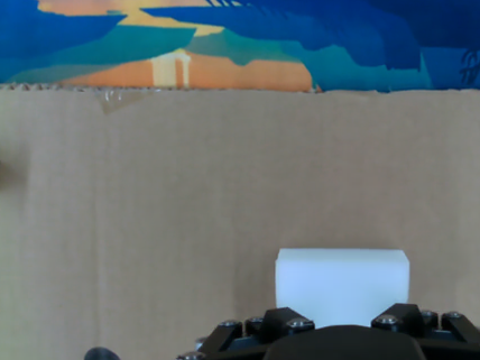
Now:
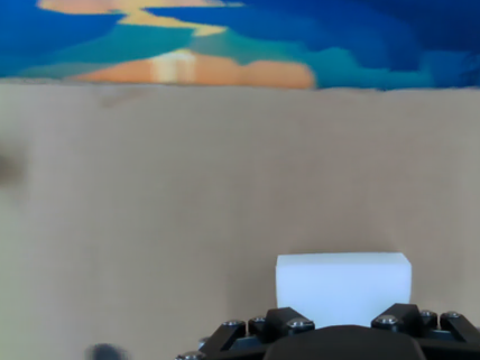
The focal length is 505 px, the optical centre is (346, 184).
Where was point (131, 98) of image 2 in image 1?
[127, 103]
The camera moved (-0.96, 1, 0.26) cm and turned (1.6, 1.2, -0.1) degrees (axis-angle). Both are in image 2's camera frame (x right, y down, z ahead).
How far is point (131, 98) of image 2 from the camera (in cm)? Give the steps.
Same point in image 1: (127, 103)
Lens distortion: small
Corrected for the turn = (127, 103) rotated by (-1.6, -1.2, 0.1) degrees = (115, 116)
Disparity in y = 116 - 98 = 18 px
Pixels from centre = 116 - 184 = -68 px
Depth = (focal length * move down - pixels from centre * move ahead) / disparity = (505 * 1 - (-68) * 0.26) / 18 = (505 - (-17.68)) / 18 = 522.68 / 18 = 29.0 cm
